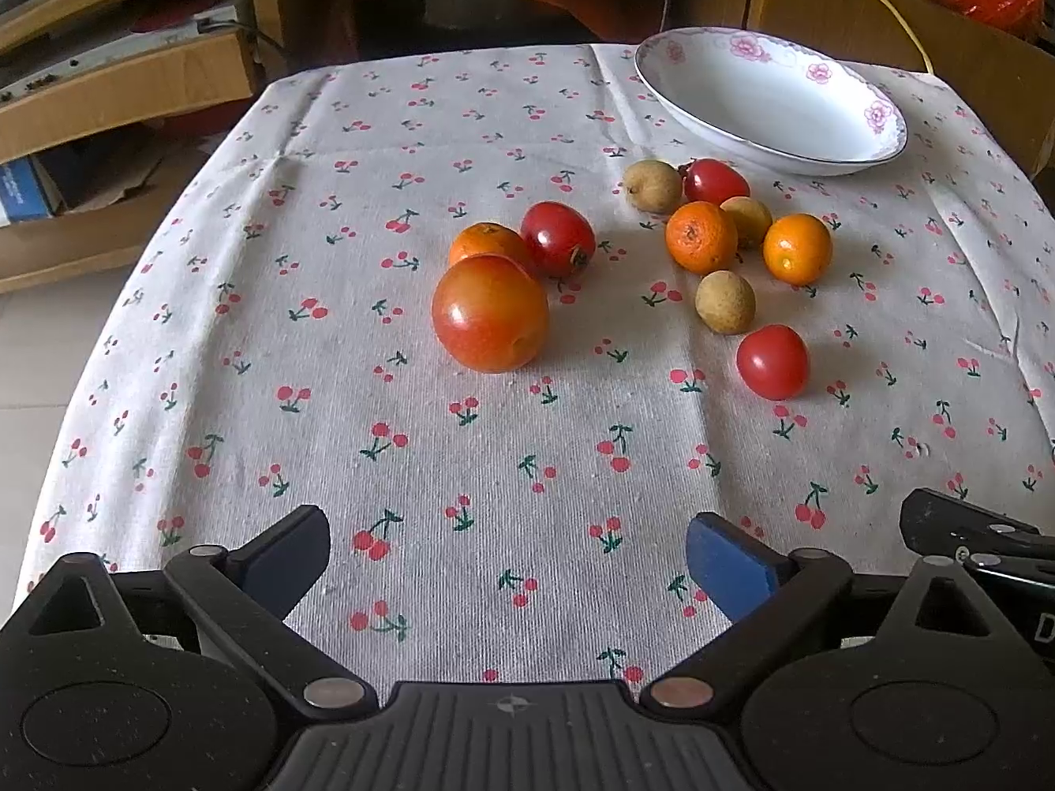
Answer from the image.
Ignore everything else; how wide is the small red tomato located at x=559, y=236? Round it. -> About 3 cm.
How much distance separates the camera from the small red tomato located at x=559, y=236? Round it. -> Roughly 24 cm from the viewpoint.
In the actual world, the cherry-print cloth located at x=269, y=367 is how far from the small red tomato located at x=559, y=236? Round it. -> About 14 cm apart.
